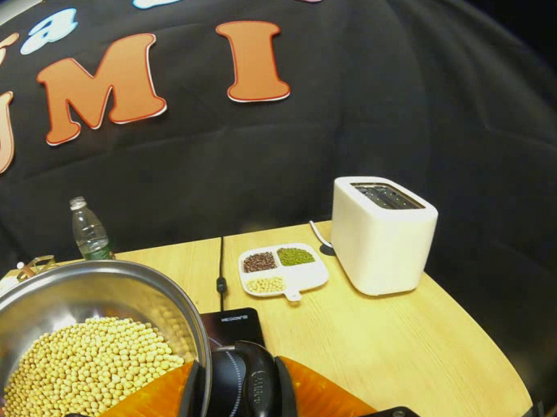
> Between the point at x=380, y=78 and the point at x=84, y=146, what's the distance, in cm?
around 85.7 centimeters
> What's the depth to the point at x=84, y=146, in cm?
around 54.6 centimeters
> Depth estimate for the point at x=186, y=258, please. (Unit: cm)
around 55.1 centimeters
> Which is farther from the spot the photo was taken from, the point at x=117, y=121 or the point at x=289, y=225?
the point at x=289, y=225
> From this vantage point, how far off is the point at x=286, y=324, in cm?
around 33.2 centimeters
> Please tell me the depth of the point at x=181, y=257 as seen from the camera. (Unit: cm)
around 55.8 centimeters
> Judge whether the point at x=380, y=78 lies more than 160 centimeters away from the camera.
no
> In the actual world, the point at x=181, y=257 is how far from the point at x=117, y=121, in cm?
around 44.1 centimeters
